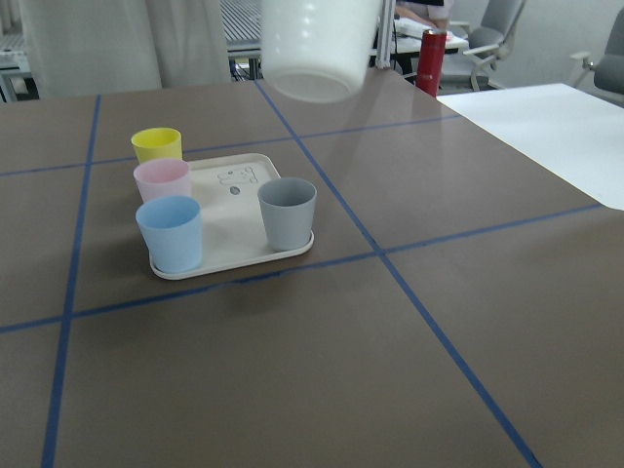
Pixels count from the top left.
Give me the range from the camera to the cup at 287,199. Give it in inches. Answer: 24.6 in
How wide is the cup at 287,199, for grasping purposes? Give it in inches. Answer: 2.7 in
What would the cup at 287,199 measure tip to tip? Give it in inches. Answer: 3.9 in
